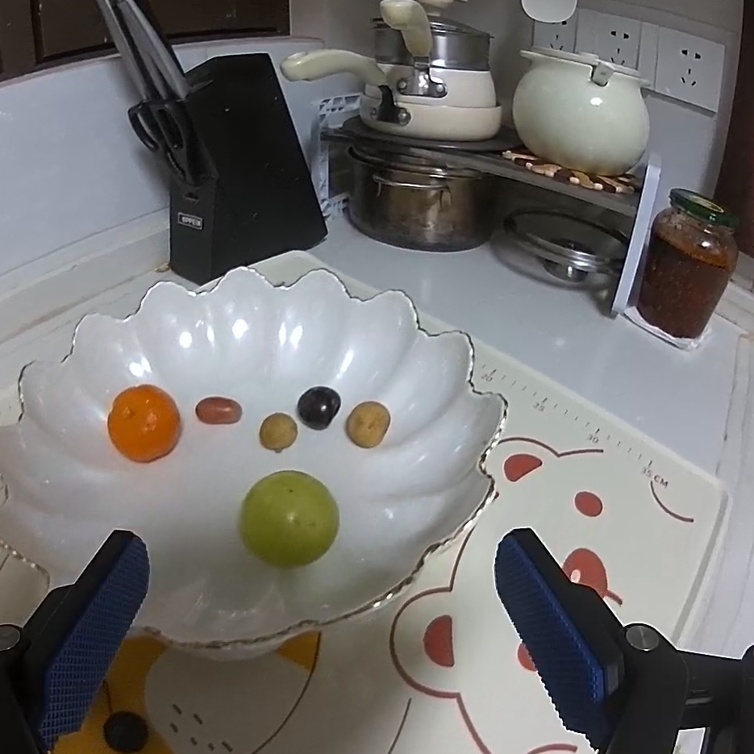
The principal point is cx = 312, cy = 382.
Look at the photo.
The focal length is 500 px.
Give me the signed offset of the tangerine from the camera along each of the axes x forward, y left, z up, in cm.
(28.7, 10.6, -1.6)

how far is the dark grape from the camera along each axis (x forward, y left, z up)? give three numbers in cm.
(31.6, 0.1, -0.6)

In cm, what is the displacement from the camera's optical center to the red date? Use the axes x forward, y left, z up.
(32.3, 6.7, -0.8)

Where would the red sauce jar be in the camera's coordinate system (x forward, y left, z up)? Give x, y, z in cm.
(37.9, -35.9, 13.2)

